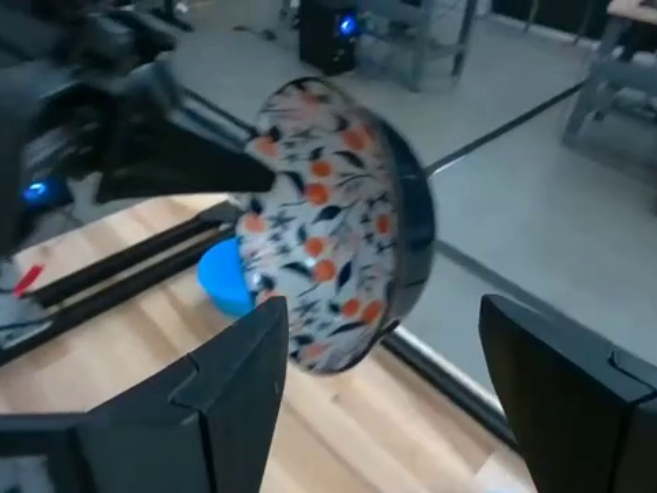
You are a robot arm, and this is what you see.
How far in front of the tool tip does the bowl at x=326, y=234 sit along the gripper's pointing direction, ignoring sideways offset?
(a) 7.5 centimeters
(b) 37.2 centimeters
(c) 21.8 centimeters
(d) 12.8 centimeters
d

The bowl at x=326, y=234, relative to the gripper: left side or right side?
(a) right
(b) left
b

